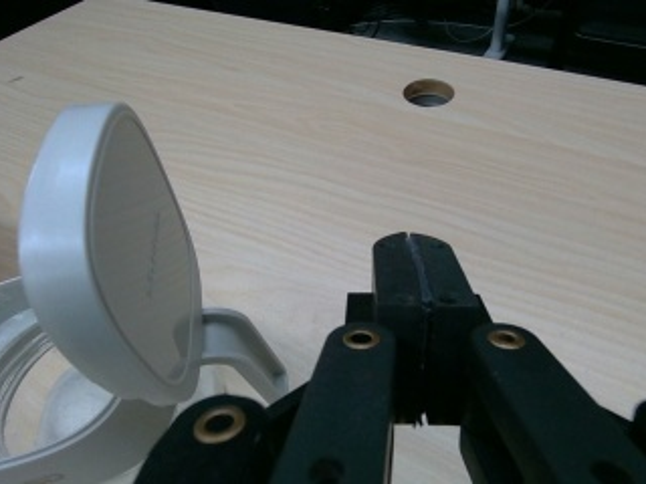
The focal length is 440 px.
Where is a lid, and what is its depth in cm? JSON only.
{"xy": [105, 247], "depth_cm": 9.5}
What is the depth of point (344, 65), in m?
0.464
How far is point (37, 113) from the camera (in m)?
0.438
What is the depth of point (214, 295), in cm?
28.7
